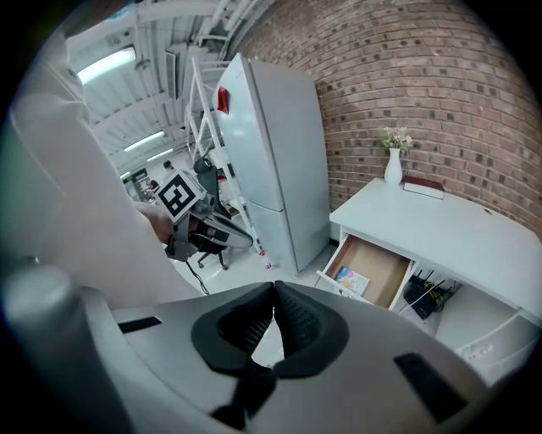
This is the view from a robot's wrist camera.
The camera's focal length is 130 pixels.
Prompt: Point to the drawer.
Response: (x=373, y=269)

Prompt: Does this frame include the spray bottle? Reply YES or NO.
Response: NO

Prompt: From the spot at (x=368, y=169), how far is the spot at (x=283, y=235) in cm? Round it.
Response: 79

